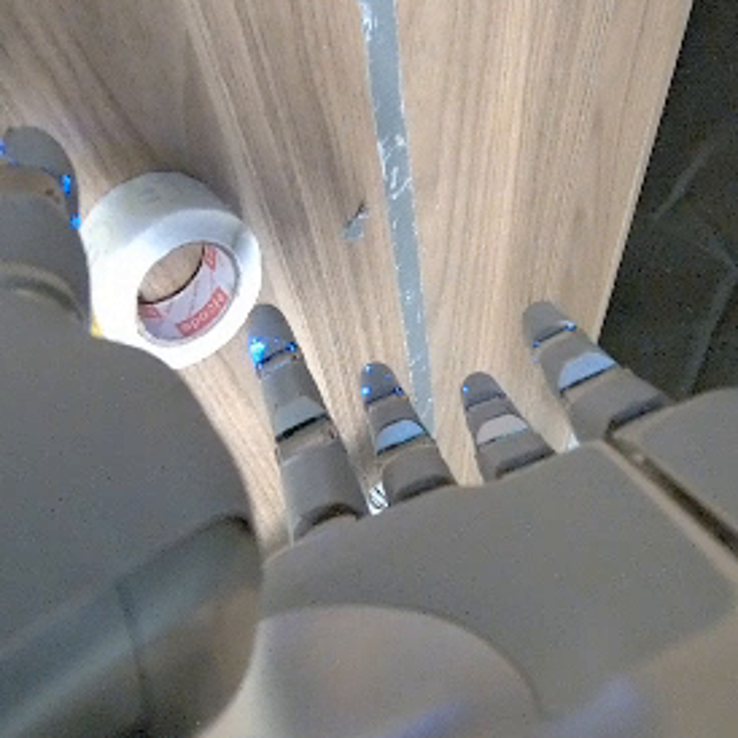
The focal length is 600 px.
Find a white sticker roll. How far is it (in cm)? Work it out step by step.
Pixel: (160, 214)
Opposite edges: (96, 204), (230, 338)
Span in pixels = √((230 - 96)² + (338 - 204)²) = 190 px
True span ≈ 6.9 cm
Depth = focal length · true span / span in pixels = 600 · 6.9 / 190 = 21.8 cm
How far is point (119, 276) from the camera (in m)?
0.21
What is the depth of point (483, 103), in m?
0.33
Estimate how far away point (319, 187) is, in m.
0.28
